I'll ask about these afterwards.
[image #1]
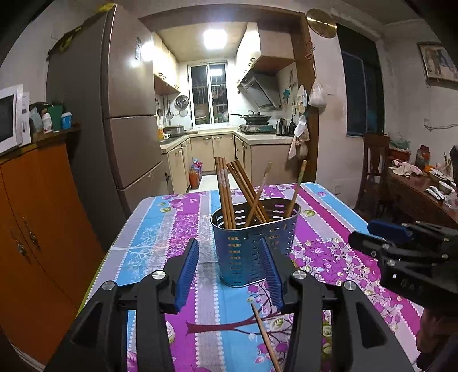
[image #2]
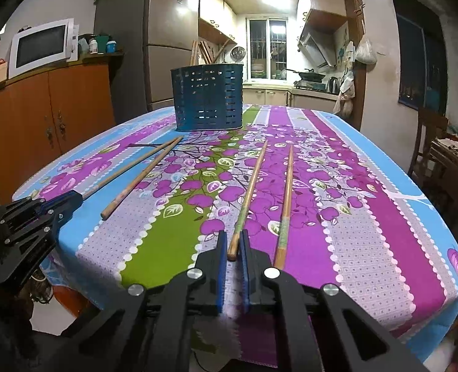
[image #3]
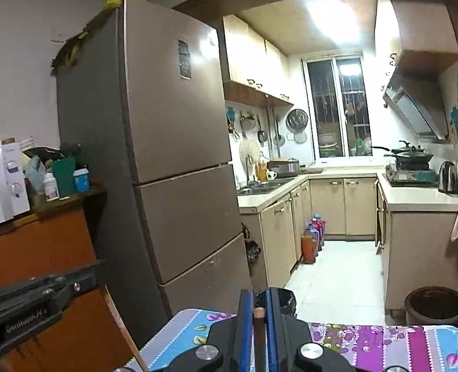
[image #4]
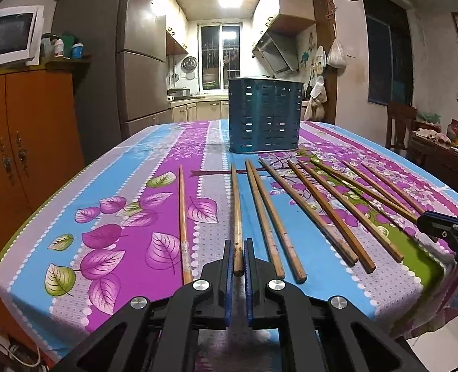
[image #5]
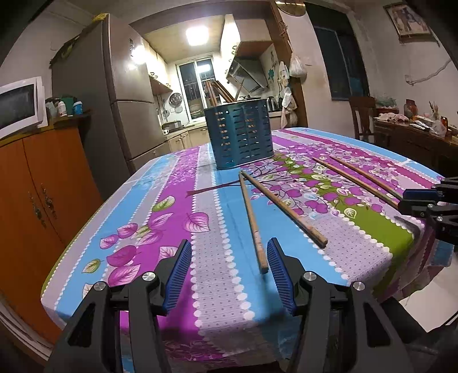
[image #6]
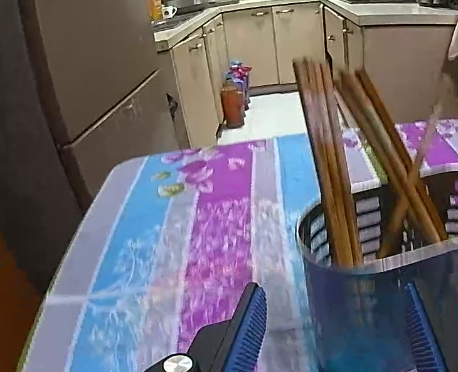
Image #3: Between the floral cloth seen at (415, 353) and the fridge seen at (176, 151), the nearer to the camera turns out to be the floral cloth.
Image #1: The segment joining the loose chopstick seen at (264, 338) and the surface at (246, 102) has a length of 3.58m.
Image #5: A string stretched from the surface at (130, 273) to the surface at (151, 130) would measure 1.21m.
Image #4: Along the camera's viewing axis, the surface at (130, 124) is 0.86m out.
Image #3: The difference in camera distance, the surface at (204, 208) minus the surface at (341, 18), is -0.99m.
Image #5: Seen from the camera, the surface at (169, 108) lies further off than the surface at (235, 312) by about 3.11m.
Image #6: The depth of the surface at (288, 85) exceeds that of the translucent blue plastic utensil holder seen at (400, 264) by 2.97m.
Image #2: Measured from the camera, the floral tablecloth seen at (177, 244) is 0.13m away.
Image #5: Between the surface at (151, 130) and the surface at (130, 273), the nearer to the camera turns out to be the surface at (130, 273).
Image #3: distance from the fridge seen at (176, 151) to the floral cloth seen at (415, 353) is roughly 0.96m
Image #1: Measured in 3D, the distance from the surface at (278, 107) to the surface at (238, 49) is 1.38m.
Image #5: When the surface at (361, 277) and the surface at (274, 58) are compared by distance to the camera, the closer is the surface at (361, 277).
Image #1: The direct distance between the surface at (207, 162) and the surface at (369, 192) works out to 2.65m.
